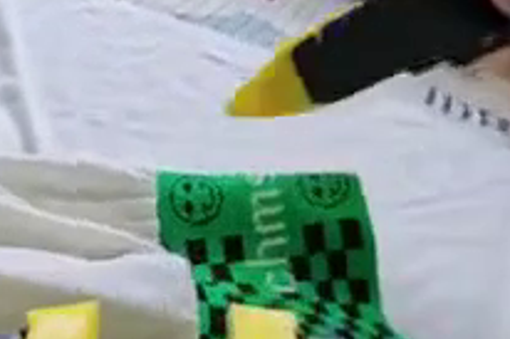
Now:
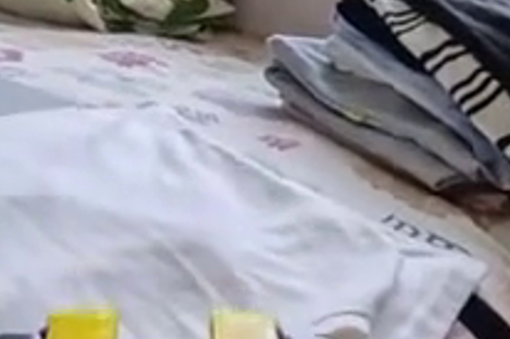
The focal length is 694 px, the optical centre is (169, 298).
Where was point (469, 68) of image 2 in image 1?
out of view
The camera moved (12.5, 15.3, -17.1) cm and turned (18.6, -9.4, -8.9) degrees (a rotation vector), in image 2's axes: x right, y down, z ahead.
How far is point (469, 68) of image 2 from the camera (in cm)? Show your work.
Match in image 1: out of view, so can't triangulate
Estimated depth ≈ 91.3 cm
